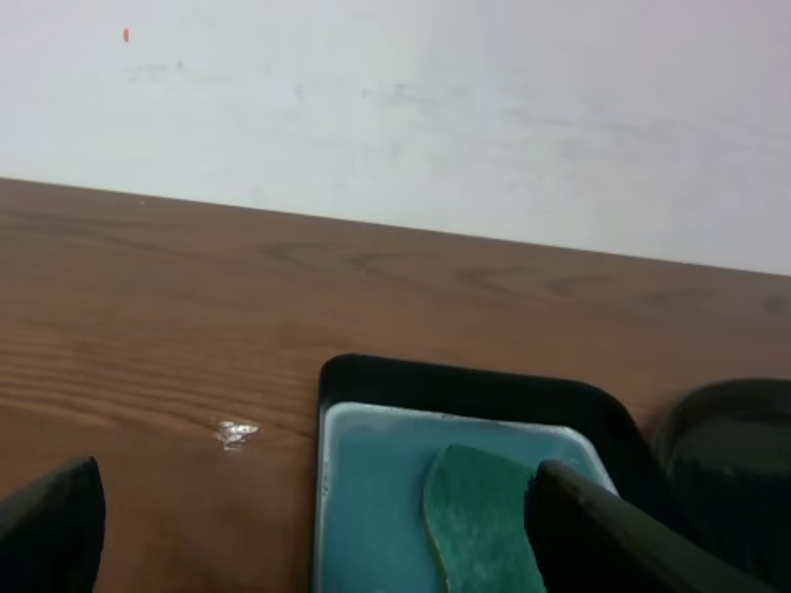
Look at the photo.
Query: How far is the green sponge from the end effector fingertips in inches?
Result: 8.0 inches.
